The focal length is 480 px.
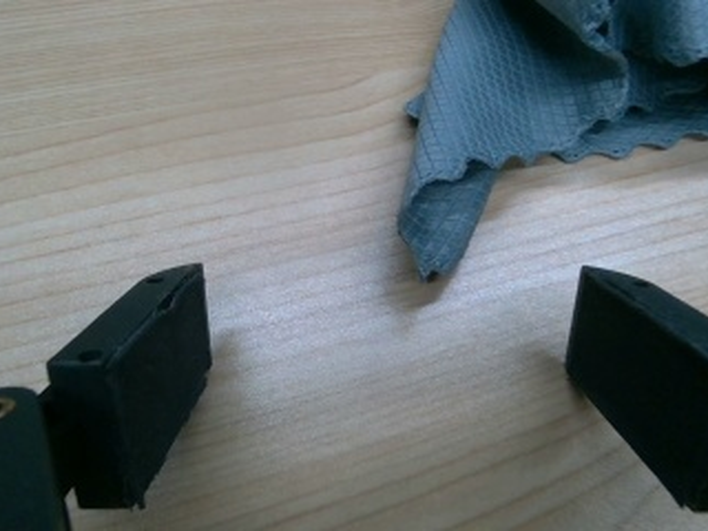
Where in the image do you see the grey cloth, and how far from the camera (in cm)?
(582, 100), 12.2 cm

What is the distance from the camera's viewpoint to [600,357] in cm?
8.1

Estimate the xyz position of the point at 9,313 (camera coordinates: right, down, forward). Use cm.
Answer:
(-7.6, 1.1, 10.3)

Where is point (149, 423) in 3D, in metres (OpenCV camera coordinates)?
(-0.029, 0.022, 0.067)

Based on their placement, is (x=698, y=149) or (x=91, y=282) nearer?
(x=91, y=282)

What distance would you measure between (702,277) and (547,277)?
36 mm

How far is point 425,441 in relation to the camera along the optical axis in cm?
9.4

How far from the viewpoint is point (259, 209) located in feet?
0.39

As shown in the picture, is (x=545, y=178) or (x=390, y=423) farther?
(x=545, y=178)

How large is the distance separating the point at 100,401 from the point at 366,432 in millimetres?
51

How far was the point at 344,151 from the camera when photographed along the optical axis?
0.13 meters

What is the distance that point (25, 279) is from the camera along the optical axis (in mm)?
107

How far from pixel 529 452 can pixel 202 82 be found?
0.422ft

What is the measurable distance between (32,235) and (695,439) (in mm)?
135

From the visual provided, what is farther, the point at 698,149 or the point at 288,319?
the point at 698,149

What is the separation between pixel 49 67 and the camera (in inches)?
5.54

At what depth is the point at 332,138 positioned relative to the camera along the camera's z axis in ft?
0.43

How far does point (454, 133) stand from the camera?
107mm
